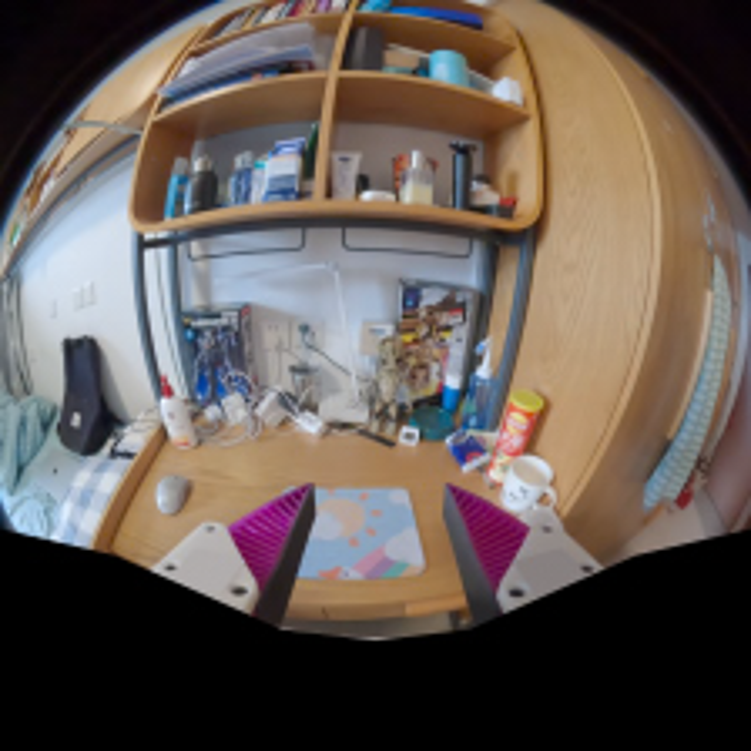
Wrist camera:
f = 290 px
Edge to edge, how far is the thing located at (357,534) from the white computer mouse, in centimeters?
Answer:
approximately 27.6 cm
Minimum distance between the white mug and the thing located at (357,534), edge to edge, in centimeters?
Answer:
approximately 17.7 cm
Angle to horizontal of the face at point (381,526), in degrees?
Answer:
approximately 1 degree
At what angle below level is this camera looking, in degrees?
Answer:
approximately 26 degrees
